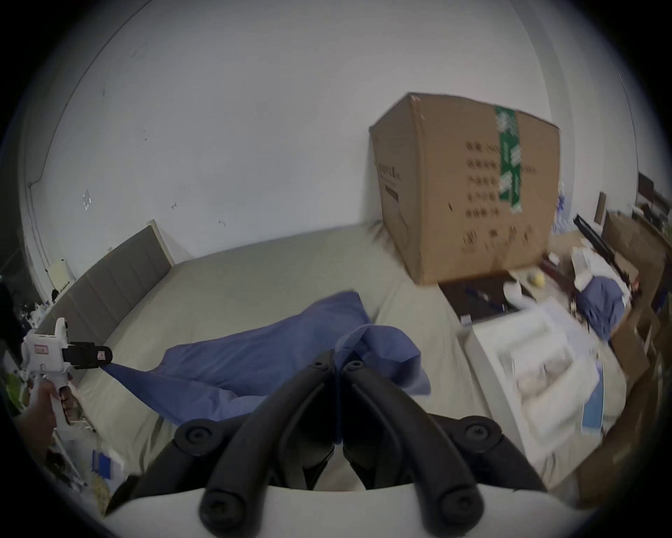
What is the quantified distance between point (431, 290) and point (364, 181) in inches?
26.55

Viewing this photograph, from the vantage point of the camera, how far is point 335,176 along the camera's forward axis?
93.1 cm

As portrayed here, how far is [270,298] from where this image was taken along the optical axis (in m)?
0.60

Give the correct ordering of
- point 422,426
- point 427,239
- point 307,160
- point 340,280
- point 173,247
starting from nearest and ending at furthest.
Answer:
point 422,426 < point 427,239 < point 340,280 < point 307,160 < point 173,247

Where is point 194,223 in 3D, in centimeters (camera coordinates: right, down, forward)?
(-90.3, -28.9, 104.5)

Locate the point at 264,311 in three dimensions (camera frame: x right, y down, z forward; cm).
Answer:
(-21.0, 12.3, 55.7)

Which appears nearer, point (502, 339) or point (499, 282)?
point (502, 339)

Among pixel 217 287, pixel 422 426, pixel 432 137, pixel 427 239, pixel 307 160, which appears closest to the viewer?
pixel 422 426

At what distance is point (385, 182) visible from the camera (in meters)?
0.75

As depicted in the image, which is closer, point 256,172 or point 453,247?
point 453,247

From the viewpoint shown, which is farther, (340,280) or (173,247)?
(173,247)

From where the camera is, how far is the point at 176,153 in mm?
803

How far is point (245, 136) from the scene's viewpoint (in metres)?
0.81

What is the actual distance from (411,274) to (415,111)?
43.7cm

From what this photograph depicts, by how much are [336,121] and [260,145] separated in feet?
1.29

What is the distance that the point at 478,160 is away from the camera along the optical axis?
335 millimetres

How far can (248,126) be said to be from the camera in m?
0.78

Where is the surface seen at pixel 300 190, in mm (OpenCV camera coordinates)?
(-181, -409, 966)

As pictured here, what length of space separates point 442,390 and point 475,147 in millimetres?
508

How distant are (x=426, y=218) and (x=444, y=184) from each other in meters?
0.09

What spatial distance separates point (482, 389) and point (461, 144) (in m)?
0.49

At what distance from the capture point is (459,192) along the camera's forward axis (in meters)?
0.38

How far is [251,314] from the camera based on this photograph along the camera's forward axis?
0.55m
